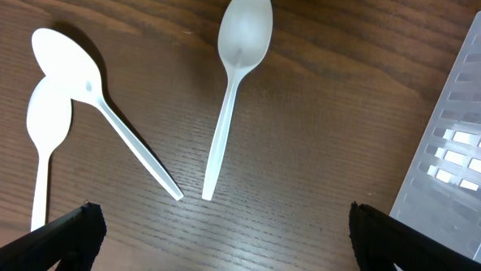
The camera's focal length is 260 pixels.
gap between jaw tips and the white spoon at 49,111?
19.2 centimeters
Which way should the end effector shift to line up with the white perforated plastic tray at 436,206, left or right?
Right
